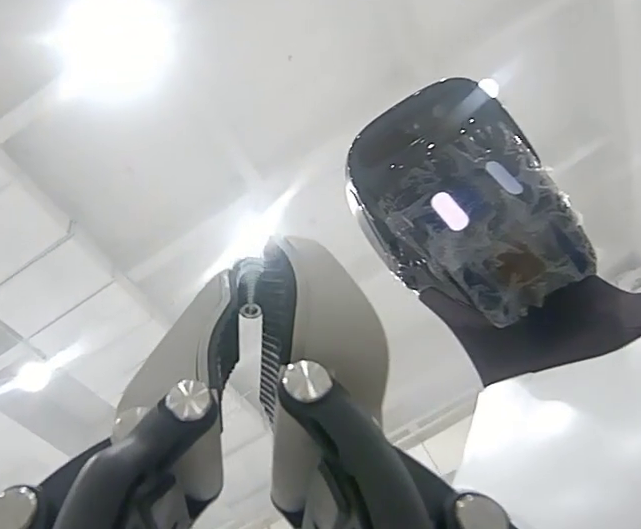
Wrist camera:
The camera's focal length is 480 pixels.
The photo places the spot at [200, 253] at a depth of 4.31 meters.
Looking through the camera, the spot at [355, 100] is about 3.96 meters away.
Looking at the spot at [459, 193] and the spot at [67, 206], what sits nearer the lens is the spot at [459, 193].
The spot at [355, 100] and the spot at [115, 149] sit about 1.99 meters from each other.
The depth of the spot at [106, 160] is 3.80 meters.
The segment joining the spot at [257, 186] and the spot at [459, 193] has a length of 3.81 meters.
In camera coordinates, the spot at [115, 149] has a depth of 3.77 meters.
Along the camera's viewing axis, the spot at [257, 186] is 4.12 meters out.
